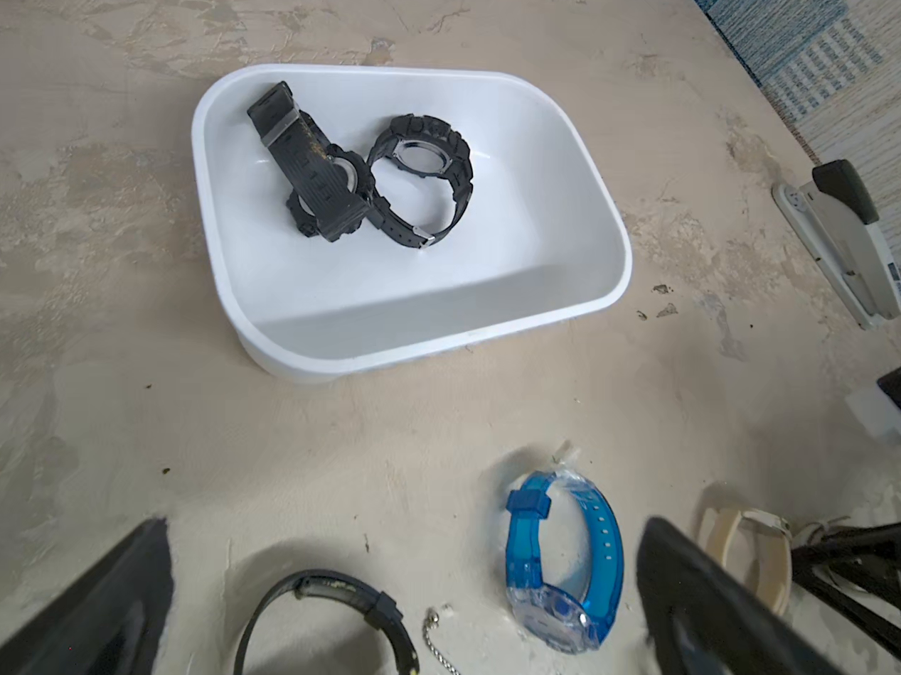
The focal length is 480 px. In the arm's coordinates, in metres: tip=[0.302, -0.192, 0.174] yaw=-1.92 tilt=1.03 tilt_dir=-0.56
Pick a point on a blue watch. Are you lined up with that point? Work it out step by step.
Blue watch: pixel (569, 622)
Spot straight below the gripper: (297, 554)
Gap right in the picture ≈ 0.121 m
Gap up in the picture ≈ -0.026 m
Picture right, in the arm's axes = (cos(yaw), sin(yaw)) = (cos(-1.92), sin(-1.92)) = (-0.342, -0.940)
Picture up, in the arm's axes = (-sin(yaw), cos(yaw)) = (0.940, -0.342)
Move = gap right × picture right + gap up × picture up = 0.121 × (-0.342, -0.940) + (-0.026) × (0.940, -0.342) = (-0.066, -0.105) m
Goal = tip + move = (0.302, -0.192) + (-0.066, -0.105) = (0.236, -0.297) m
Distance to move = √((-0.066)² + (-0.105)²) = 0.124 m
Lined up (within 0.02 m)? 0.124 ≥ 0.02, so no
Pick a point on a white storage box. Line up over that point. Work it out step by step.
White storage box: pixel (333, 308)
Spot straight below the gripper: (297, 554)
Gap right in the picture ≈ 0.007 m
Gap up in the picture ≈ 0.116 m
Picture right, in the arm's axes = (cos(yaw), sin(yaw)) = (cos(-1.92), sin(-1.92)) = (-0.342, -0.940)
Picture up, in the arm's axes = (-sin(yaw), cos(yaw)) = (0.940, -0.342)
Move = gap right × picture right + gap up × picture up = 0.007 × (-0.342, -0.940) + 0.116 × (0.940, -0.342) = (0.107, -0.046) m
Goal = tip + move = (0.302, -0.192) + (0.107, -0.046) = (0.409, -0.238) m
Distance to move = √(0.107² + (-0.046)²) = 0.116 m
Lined up before the move (within 0.02 m)? 0.116 ≥ 0.02, so no
